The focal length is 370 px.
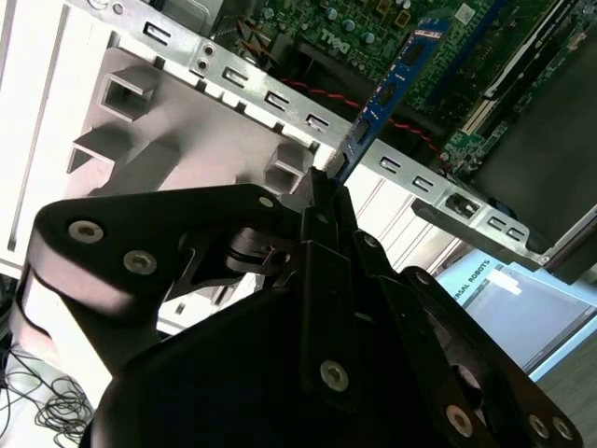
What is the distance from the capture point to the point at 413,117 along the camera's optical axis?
0.636ft

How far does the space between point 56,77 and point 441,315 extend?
370mm

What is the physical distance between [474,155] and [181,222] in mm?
336

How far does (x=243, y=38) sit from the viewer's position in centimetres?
23.2

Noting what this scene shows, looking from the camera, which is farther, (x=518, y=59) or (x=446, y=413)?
(x=518, y=59)

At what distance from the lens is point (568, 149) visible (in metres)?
0.278

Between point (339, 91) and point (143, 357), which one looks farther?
point (339, 91)

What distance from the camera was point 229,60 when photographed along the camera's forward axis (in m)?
0.167

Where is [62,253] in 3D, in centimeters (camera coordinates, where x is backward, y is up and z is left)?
(-6.9, -0.6, 4.4)

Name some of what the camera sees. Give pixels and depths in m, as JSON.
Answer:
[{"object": "ram", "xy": [393, 84], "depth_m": 0.145}]

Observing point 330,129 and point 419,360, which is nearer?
point 419,360

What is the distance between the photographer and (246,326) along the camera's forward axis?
7.6cm

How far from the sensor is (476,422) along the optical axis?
0.232 ft

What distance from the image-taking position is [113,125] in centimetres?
34.3

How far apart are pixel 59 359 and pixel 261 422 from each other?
53mm

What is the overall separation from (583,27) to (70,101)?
44.7 centimetres

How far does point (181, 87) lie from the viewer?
1.074ft

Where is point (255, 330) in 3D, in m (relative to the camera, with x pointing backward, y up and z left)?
(-0.075, -0.022, 0.009)
